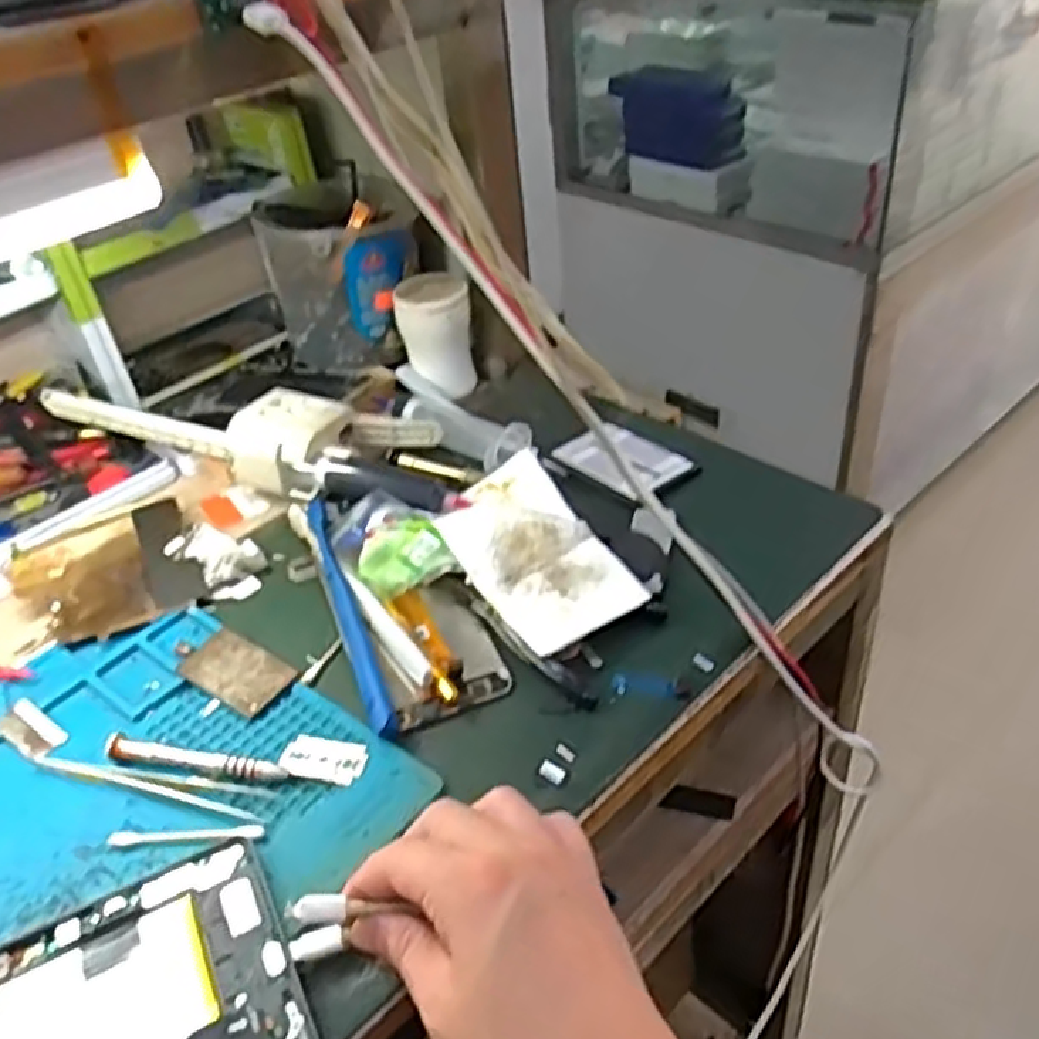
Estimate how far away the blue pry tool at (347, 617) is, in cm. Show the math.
Edges: (308, 504), (390, 739)
True size across the line of sight ≈ 14.0 cm
Apparent size = √((390 - 308)² + (739 - 504)²) = 249 px
Focal length ≈ 950 px
Distance from the camera = focal length · true size / apparent size = 950 · 14.0 / 249 = 53.4 cm
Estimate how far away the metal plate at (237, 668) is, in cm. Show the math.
Edges: (194, 649), (275, 700)
True size across the line of sight ≈ 5.2 cm
Apparent size = √((275 - 194)² + (700 - 649)²) = 96 px
Distance from the camera = focal length · true size / apparent size = 950 · 5.2 / 96 = 51.5 cm
